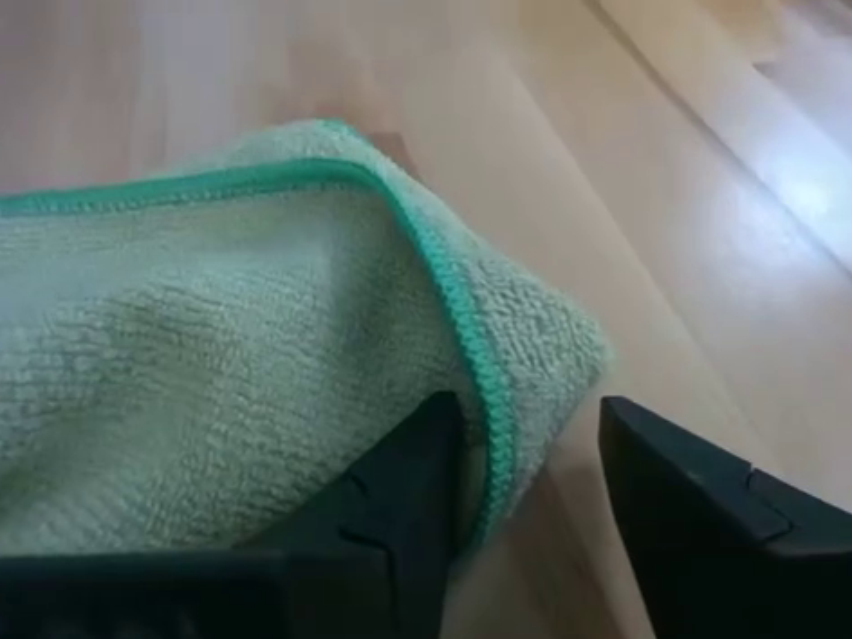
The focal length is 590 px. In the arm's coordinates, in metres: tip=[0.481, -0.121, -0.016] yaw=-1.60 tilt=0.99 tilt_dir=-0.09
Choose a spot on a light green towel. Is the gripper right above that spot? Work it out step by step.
Light green towel: at (186, 329)
Spot straight below the gripper: (542, 421)
Error right in the image ≈ -0.065 m
Error up in the image ≈ 0.011 m
Image right, in the arm's axes = (cos(yaw), sin(yaw)) = (cos(-1.60), sin(-1.60)) = (-0.029, -1.000)
Image up, in the arm's axes = (-sin(yaw), cos(yaw)) = (1.000, -0.029)
Move = error right × image right + error up × image up = -0.065 × (-0.029, -1.000) + 0.011 × (1.000, -0.029) = (0.013, 0.065) m
Goal = tip + move = (0.481, -0.121) + (0.013, 0.065) = (0.494, -0.056) m
Length of the move = √(0.013² + 0.065²) = 0.066 m
Lined up (within 0.02 m)? 0.066 ≥ 0.02, so no
